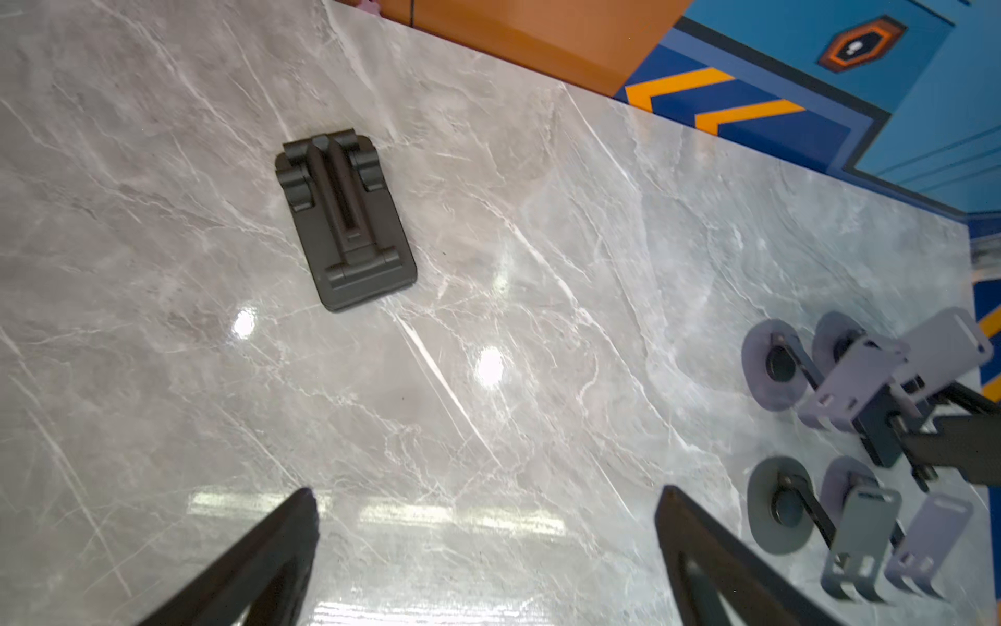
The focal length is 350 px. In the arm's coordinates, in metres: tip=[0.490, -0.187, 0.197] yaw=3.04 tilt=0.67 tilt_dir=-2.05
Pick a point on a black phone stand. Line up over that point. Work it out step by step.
Black phone stand: pixel (343, 222)
Where the gripper would land: (423, 416)
Gap right in the image ≈ -0.058 m
Gap up in the image ≈ 0.124 m
Image right, in the arm's axes = (cos(yaw), sin(yaw)) = (cos(3.04), sin(3.04)) = (-0.995, 0.101)
Image up, in the arm's axes = (-sin(yaw), cos(yaw)) = (-0.101, -0.995)
Move = gap right × image right + gap up × image up = -0.058 × (-0.995, 0.101) + 0.124 × (-0.101, -0.995) = (0.045, -0.129) m
Goal = tip + move = (0.490, -0.187) + (0.045, -0.129) = (0.535, -0.316) m
Length of the move = √(0.045² + (-0.129)²) = 0.137 m
Already lined up (within 0.02 m)? 0.137 ≥ 0.02, so no
